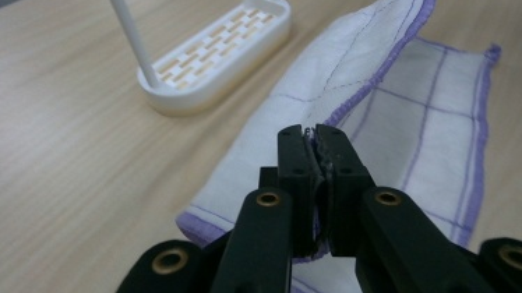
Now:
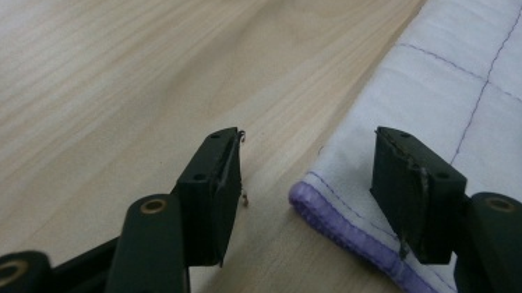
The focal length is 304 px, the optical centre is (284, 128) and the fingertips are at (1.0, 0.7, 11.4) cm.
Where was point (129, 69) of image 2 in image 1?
[119, 184]
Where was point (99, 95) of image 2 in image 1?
[100, 205]
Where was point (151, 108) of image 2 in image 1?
[134, 209]
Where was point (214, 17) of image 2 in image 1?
[175, 140]
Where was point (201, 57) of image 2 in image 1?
[166, 170]
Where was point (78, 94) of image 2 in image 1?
[87, 206]
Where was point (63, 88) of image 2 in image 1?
[76, 204]
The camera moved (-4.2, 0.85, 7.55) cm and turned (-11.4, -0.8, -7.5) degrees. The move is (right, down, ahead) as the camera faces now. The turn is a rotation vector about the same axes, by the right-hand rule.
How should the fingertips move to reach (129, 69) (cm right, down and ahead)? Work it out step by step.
In image 1: (119, 184)
Lens distortion: small
With the camera's turn undone = (119, 184) rotated by (11.4, 0.8, 7.5) degrees = (124, 102)
Parallax in y = 102 - 69 = 33 px
Pixels from centre = 102 - 128 = -26 px
Depth = (focal length * move down - pixels from centre * move ahead) / parallax = (304 * 0.85 - (-26) * 7.55) / 33 = (258.4 - (-196.3)) / 33 = 454.7 / 33 = 13.8 cm
Right of the camera = (x - centre x) * depth / focal length = (129 - 284) * 13.8 / 304 = -7.0 cm
Down from the camera = (y - centre y) * depth / focal length = (69 - 128) * 13.8 / 304 = -2.7 cm
Offset = (right, down, depth) - fingertips = (-7.0, -2.7, 13.8) - (1.0, 0.7, 11.4) = (-8.0, -3.4, 2.4) cm
Would closing now pinch that exact spot? no
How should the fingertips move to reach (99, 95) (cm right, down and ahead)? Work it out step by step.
In image 1: (100, 205)
Lens distortion: small
With the camera's turn undone = (100, 205) rotated by (11.4, 0.8, 7.5) degrees = (105, 119)
Parallax in y = 119 - 95 = 24 px
Pixels from centre = 119 - 128 = -9 px
Depth = (focal length * move down - pixels from centre * move ahead) / parallax = (304 * 0.85 - (-9) * 7.55) / 24 = (258.4 - (-67.95)) / 24 = 326.35 / 24 = 13.6 cm
Right of the camera = (x - centre x) * depth / focal length = (99 - 284) * 13.6 / 304 = -8.3 cm
Down from the camera = (y - centre y) * depth / focal length = (95 - 128) * 13.6 / 304 = -1.5 cm
Offset = (right, down, depth) - fingertips = (-8.3, -1.5, 13.6) - (1.0, 0.7, 11.4) = (-9.3, -2.2, 2.2) cm
Would closing now pinch that exact spot? no
